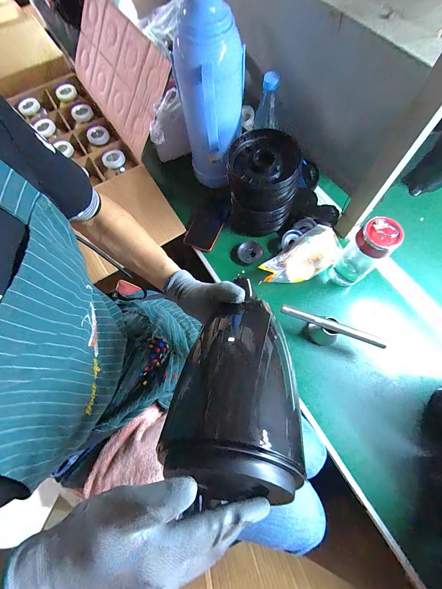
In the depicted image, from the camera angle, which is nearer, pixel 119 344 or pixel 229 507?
pixel 229 507

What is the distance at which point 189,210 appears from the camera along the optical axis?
70.1 cm

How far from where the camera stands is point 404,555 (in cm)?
41.9

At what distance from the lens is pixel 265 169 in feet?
1.655

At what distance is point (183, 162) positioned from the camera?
648 mm

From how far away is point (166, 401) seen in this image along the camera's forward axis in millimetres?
463

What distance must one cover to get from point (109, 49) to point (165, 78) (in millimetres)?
253

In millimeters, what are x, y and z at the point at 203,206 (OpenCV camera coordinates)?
(-44, -230, 663)

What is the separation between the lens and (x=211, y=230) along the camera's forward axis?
688mm

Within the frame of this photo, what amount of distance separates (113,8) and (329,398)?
989mm

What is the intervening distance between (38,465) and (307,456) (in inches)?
15.26

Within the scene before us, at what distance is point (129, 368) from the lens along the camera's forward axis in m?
0.406

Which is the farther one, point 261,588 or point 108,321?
point 261,588

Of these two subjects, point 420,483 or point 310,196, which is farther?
point 310,196

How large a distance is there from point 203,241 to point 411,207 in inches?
23.75

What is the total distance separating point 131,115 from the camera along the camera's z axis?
2.068ft

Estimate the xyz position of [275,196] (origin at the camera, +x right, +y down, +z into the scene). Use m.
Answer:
(0.108, -0.196, 0.507)

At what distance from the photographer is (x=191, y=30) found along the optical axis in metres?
0.426

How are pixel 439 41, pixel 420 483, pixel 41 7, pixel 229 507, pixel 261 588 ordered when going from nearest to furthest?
1. pixel 229 507
2. pixel 439 41
3. pixel 420 483
4. pixel 261 588
5. pixel 41 7

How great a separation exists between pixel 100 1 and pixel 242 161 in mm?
568

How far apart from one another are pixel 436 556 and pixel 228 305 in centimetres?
54.3

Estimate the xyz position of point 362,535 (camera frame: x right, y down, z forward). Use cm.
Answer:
(28.3, 48.1, 50.8)

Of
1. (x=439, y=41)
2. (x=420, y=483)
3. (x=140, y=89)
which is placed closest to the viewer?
(x=439, y=41)
